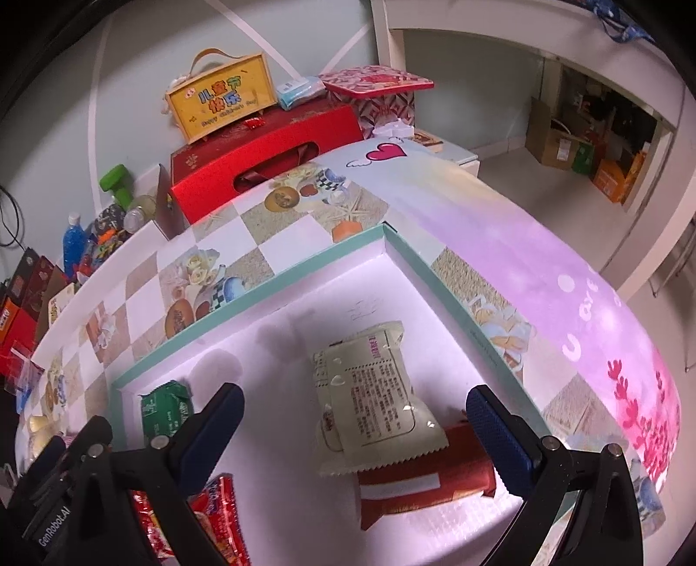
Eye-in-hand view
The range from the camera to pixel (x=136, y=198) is 33.5 centimeters.
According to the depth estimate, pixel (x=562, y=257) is 19.1 centimeters from the camera.
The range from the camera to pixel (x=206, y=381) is 18.4 centimeters.
